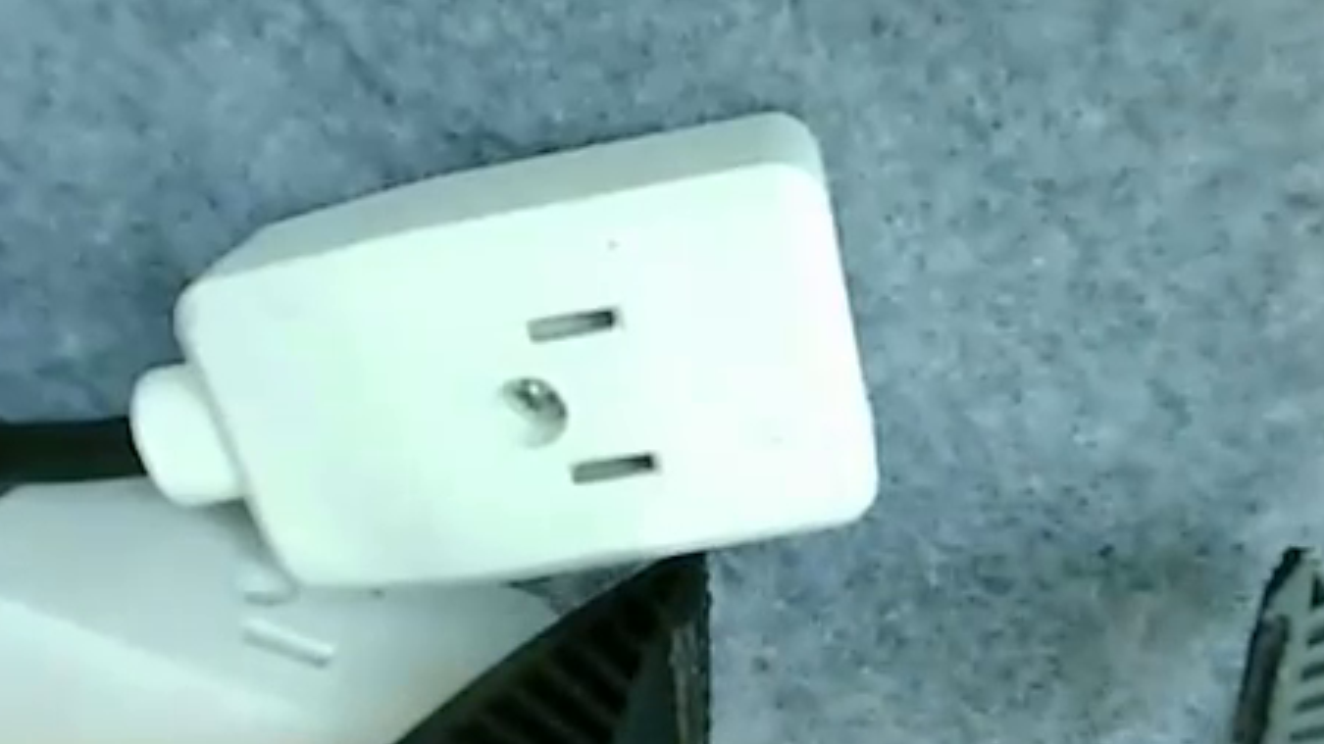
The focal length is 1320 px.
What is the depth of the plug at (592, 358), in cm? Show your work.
Physical size ~ 5.8 cm
Opposite edges: (136, 444), (848, 310)
Size in the image = sqrt((848 - 136)**2 + (444 - 310)**2) = 724 px
Distance = focal length * physical size / size in the image = 1320 * 5.8 / 724 = 10.6 cm
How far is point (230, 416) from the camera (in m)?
0.102
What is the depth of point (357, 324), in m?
0.098
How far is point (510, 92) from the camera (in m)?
0.109
